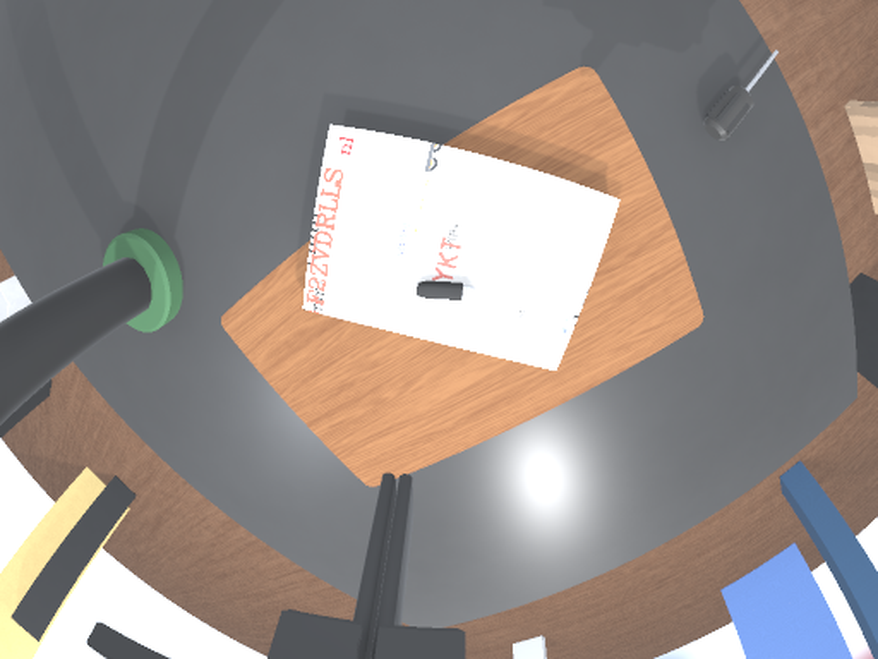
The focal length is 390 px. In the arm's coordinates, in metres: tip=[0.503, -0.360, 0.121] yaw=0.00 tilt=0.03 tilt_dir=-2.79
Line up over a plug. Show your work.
Plug: at (445, 290)
Spot straight below the gripper: (442, 273)
Error right in the image ≈ 0.002 m
Error up in the image ≈ -0.009 m
Image right, in the arm's axes = (cos(yaw), sin(yaw)) = (cos(0.00), sin(0.00)) = (1.000, 0.000)
Image up, in the arm's axes = (-sin(yaw), cos(yaw)) = (0.000, 1.000)
Move = error right · image right + error up · image up = 0.002 · (1.000, 0.000) + (-0.009) · (0.000, 1.000) = (0.002, -0.009) m
Target = tip + move = (0.503, -0.360) + (0.002, -0.009) = (0.505, -0.369) m
Distance to move = √(0.002² + (-0.009)²) = 0.009 m
Lined up before the move (within 0.02 m)? 0.009 < 0.02, so yes
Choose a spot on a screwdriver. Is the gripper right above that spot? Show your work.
Screwdriver: at (733, 108)
Spot straight below the gripper: (442, 273)
Error right in the image ≈ 0.189 m
Error up in the image ≈ 0.132 m
Image right, in the arm's axes = (cos(yaw), sin(yaw)) = (cos(0.00), sin(0.00)) = (1.000, 0.000)
Image up, in the arm's axes = (-sin(yaw), cos(yaw)) = (0.000, 1.000)
Move = error right · image right + error up · image up = 0.189 · (1.000, 0.000) + 0.132 · (0.000, 1.000) = (0.189, 0.132) m
Target = tip + move = (0.503, -0.360) + (0.189, 0.132) = (0.692, -0.228) m
Distance to move = √(0.189² + 0.132²) = 0.231 m
Lined up (within 0.02 m)? 0.231 ≥ 0.02, so no
